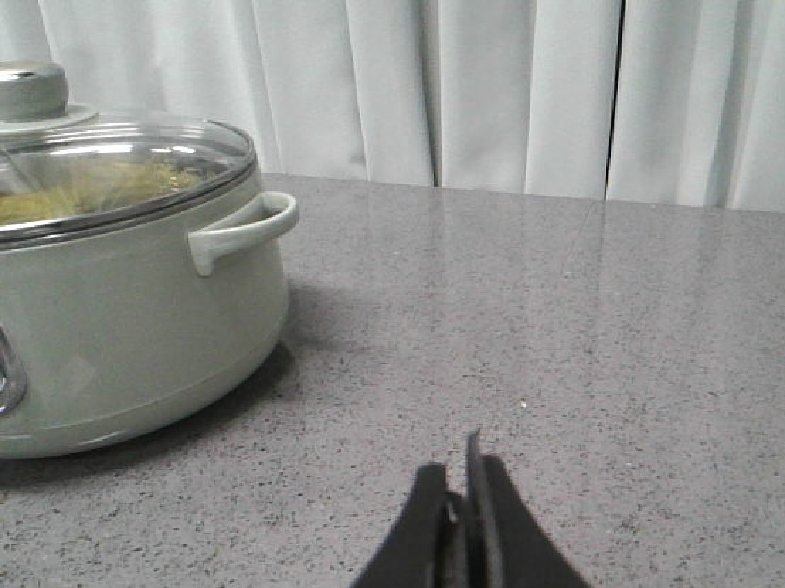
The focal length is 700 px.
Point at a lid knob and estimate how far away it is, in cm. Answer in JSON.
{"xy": [33, 85], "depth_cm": 44.5}
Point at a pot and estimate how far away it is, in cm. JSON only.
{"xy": [143, 282], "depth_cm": 35.4}
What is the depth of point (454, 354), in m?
0.485
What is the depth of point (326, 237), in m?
0.682
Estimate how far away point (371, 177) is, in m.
0.836
